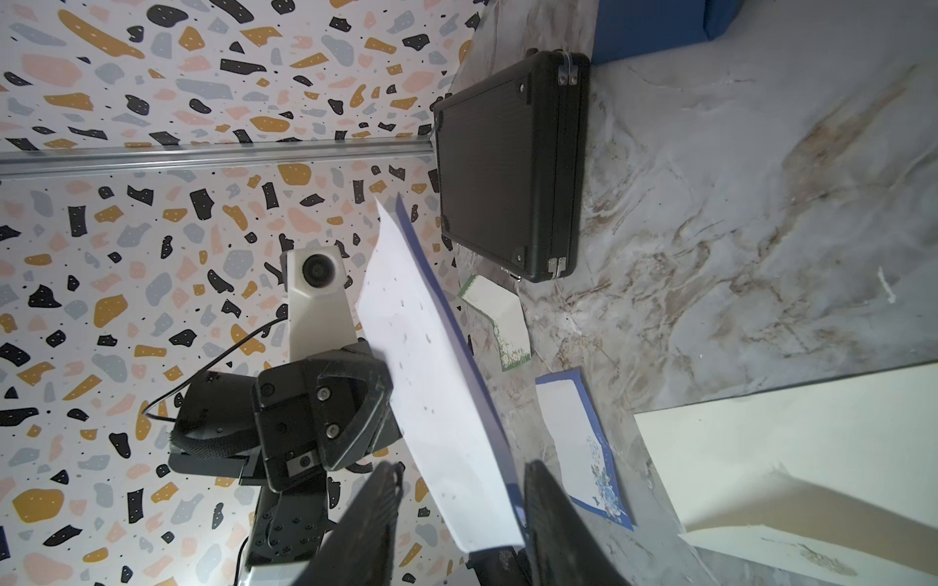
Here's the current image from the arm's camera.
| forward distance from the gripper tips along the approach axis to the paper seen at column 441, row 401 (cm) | 4 |
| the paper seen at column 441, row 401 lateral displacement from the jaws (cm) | left by 1 |
